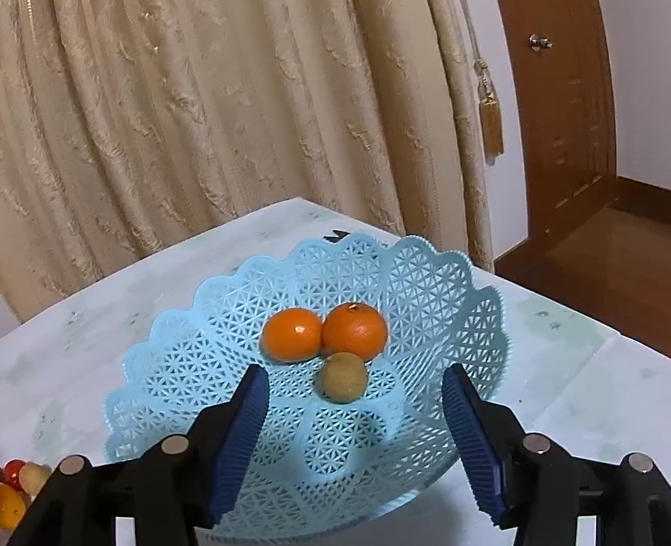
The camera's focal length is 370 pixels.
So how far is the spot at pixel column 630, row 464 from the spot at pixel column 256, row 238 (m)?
0.444 m
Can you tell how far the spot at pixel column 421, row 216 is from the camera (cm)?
90.1 cm
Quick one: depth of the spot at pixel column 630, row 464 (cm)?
5.5 cm
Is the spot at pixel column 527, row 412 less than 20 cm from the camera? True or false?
True
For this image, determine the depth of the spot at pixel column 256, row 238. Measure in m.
0.459 m
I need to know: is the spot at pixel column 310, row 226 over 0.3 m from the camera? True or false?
True
